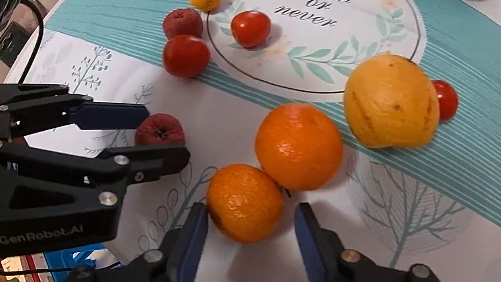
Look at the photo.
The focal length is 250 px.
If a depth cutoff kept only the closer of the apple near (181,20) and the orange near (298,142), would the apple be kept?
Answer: no
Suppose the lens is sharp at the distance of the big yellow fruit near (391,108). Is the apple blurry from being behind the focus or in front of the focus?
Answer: behind the focus
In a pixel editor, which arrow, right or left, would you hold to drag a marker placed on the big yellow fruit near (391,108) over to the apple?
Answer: left
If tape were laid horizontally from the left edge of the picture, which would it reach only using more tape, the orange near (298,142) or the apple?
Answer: the orange
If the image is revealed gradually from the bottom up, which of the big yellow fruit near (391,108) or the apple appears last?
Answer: the apple
